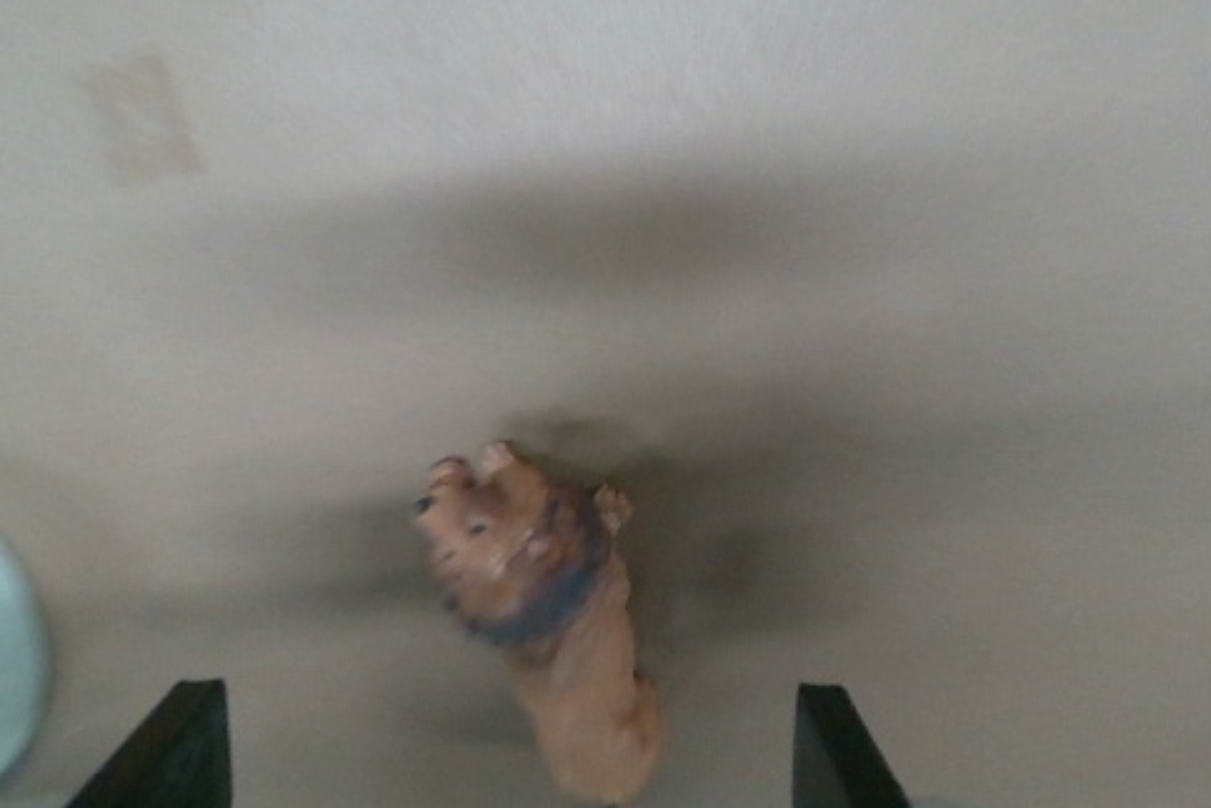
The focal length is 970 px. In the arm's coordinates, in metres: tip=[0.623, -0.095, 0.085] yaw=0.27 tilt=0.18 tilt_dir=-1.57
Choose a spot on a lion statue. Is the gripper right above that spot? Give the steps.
Lion statue: at (546, 621)
Spot straight below the gripper: (528, 631)
Offset right in the picture ~ 0.003 m
Offset up in the picture ~ 0.001 m
Picture right, in the arm's axes = (cos(yaw), sin(yaw)) = (cos(0.27), sin(0.27)) = (0.964, 0.267)
Picture up, in the arm's axes = (-sin(yaw), cos(yaw)) = (-0.267, 0.964)
Move = offset right * picture right + offset up * picture up = 0.003 * (0.964, 0.267) + 0.001 * (-0.267, 0.964) = (0.003, 0.002) m
New position = tip + move = (0.623, -0.095) + (0.003, 0.002) = (0.626, -0.093) m
Length of the move = sqrt(0.003**2 + 0.002**2) = 0.004 m
Lined up (within 0.02 m)? 0.004 < 0.02, so yes
